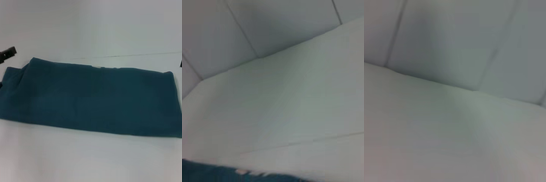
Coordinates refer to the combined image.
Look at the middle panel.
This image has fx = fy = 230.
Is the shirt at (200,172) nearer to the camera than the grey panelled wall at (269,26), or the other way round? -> The shirt, I think.
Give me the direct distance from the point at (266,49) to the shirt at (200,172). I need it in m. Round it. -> It's about 0.60 m.
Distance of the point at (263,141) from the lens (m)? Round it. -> 0.50 m or so.
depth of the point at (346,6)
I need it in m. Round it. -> 0.79 m, roughly.
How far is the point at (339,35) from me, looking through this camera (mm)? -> Estimated at 787 mm.
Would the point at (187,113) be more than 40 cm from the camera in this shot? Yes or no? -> Yes
